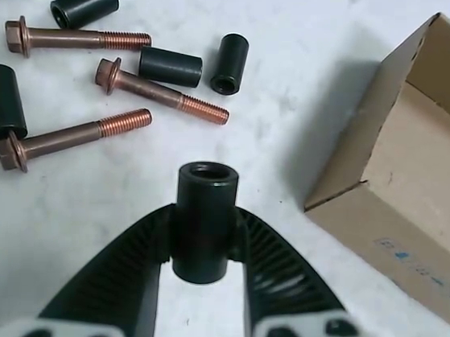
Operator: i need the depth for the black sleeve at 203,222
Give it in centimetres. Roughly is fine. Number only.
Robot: 12
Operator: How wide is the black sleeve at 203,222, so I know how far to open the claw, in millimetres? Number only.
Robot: 24
